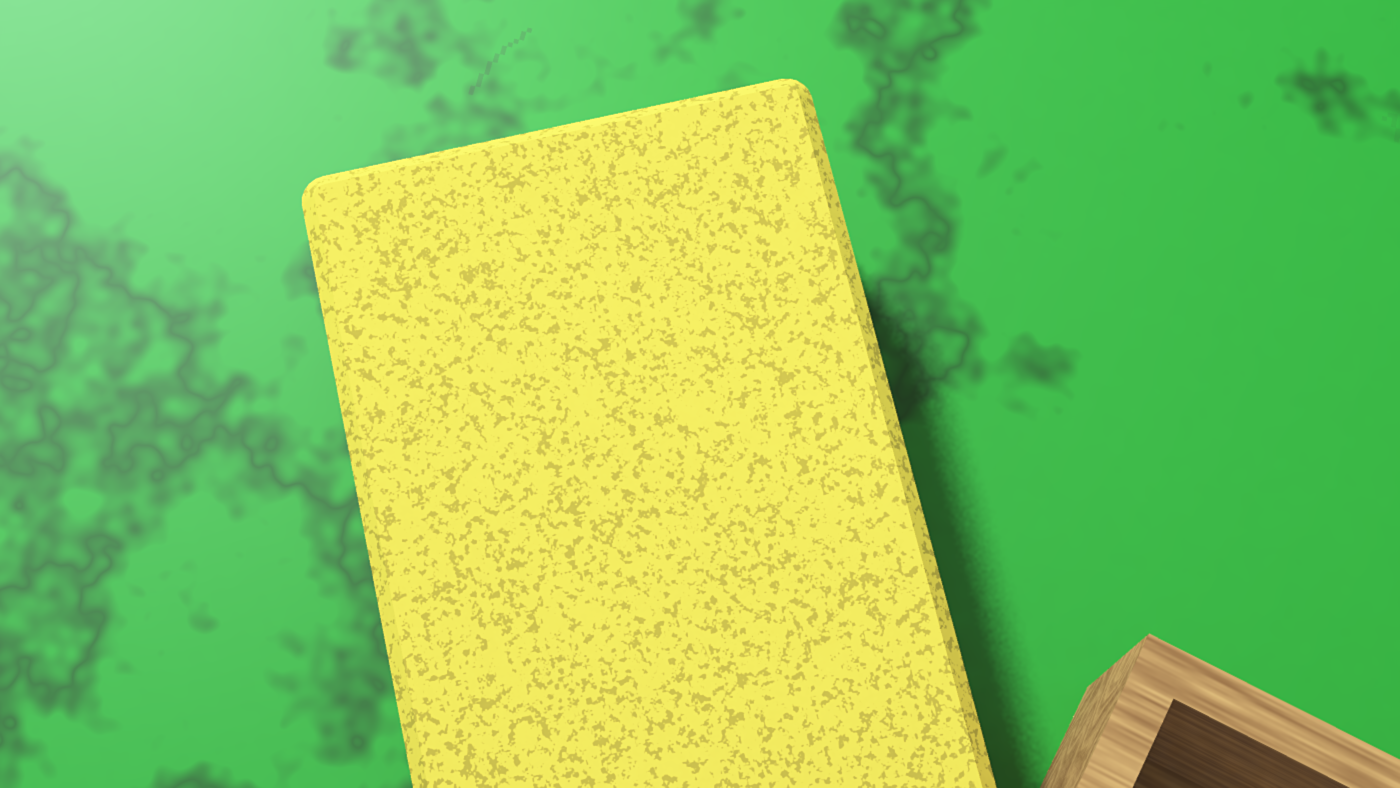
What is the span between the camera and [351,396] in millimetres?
275

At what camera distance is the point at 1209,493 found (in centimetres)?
31.2

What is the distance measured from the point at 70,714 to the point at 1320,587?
0.18 metres

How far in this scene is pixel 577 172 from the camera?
11.17 inches

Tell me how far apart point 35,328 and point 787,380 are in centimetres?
11.9

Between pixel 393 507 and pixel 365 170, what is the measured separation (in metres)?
0.05

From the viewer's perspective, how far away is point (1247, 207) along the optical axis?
1.064ft

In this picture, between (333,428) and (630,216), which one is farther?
(333,428)

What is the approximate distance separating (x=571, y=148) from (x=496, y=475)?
0.05 m

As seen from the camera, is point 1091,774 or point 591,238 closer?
point 1091,774

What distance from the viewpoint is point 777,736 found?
26.3 centimetres

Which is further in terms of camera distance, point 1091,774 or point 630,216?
point 630,216

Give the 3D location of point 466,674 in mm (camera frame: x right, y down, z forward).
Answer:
(-29, 35, 265)

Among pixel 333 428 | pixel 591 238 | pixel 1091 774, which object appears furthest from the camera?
pixel 333 428

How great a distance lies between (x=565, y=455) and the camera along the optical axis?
27.3 cm

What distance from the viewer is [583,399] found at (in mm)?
275

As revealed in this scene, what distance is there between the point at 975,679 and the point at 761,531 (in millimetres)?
52

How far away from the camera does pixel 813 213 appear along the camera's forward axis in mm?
282

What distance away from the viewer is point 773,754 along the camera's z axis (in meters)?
0.26

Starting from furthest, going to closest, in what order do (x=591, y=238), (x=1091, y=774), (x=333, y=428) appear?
(x=333, y=428)
(x=591, y=238)
(x=1091, y=774)

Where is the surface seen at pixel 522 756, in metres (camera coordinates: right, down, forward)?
(-0.022, 0.045, 0.262)

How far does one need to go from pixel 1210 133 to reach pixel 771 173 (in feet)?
0.27

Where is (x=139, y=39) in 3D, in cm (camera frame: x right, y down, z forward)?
(-8.7, -5.5, 33.2)
